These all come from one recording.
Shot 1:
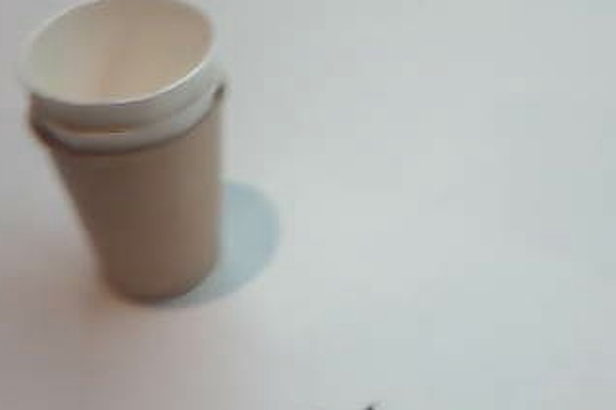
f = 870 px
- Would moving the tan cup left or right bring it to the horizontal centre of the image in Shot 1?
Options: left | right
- right
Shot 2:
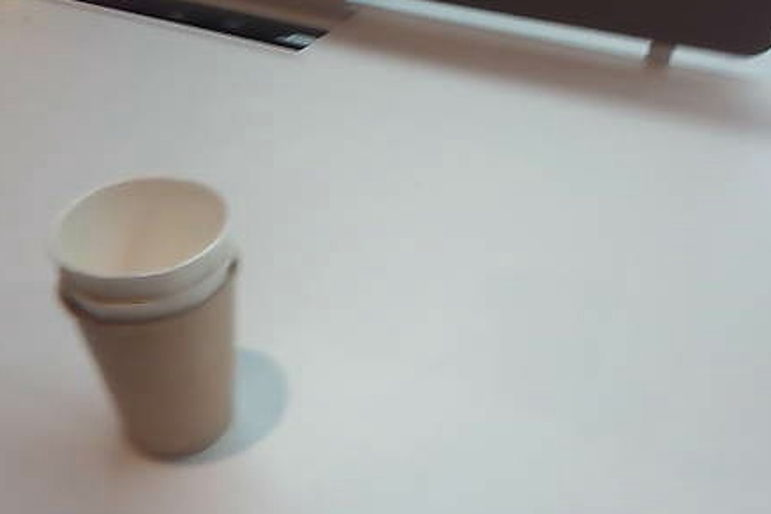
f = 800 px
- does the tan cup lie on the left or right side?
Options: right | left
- left
